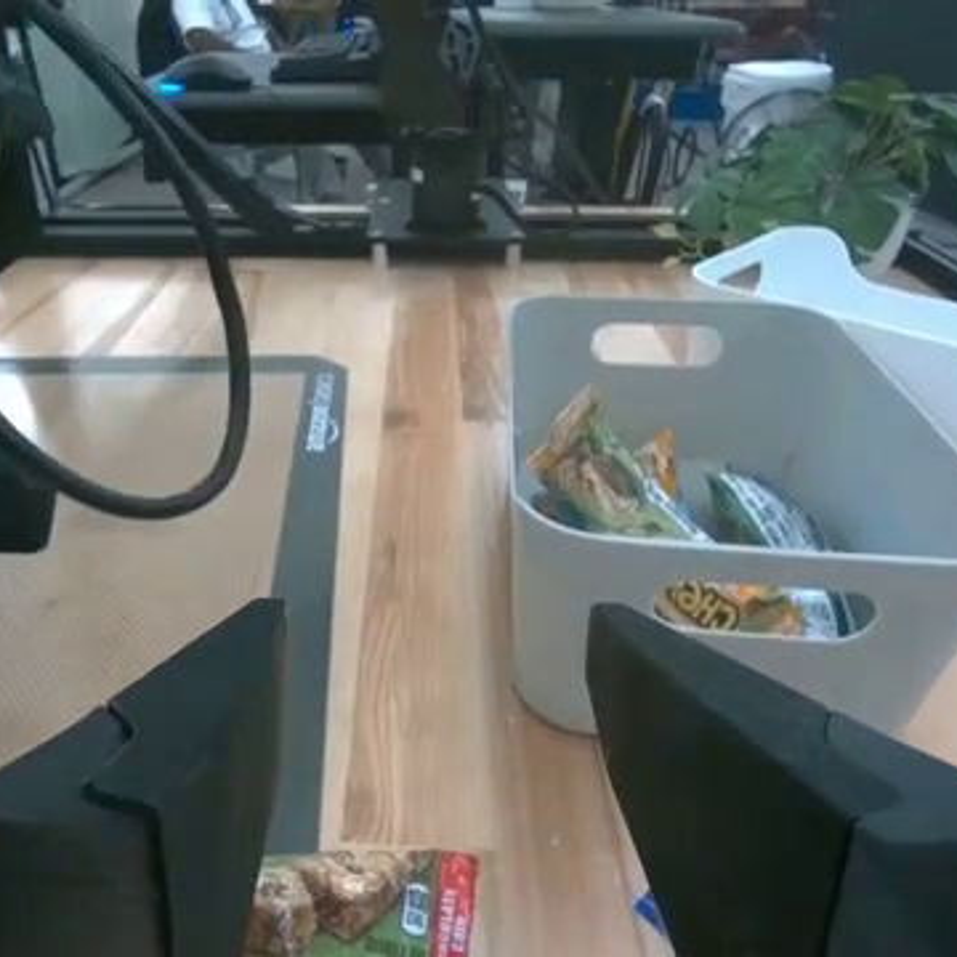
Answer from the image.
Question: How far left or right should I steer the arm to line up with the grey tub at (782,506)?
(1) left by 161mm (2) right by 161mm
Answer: 2

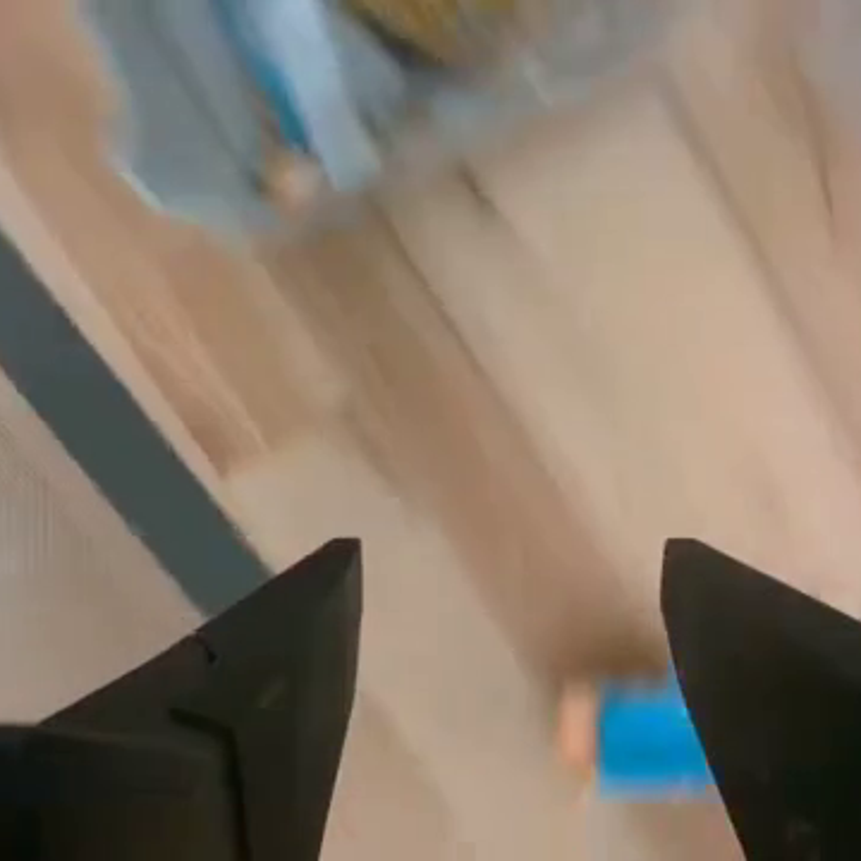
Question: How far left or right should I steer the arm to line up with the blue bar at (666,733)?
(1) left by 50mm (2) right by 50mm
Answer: 2

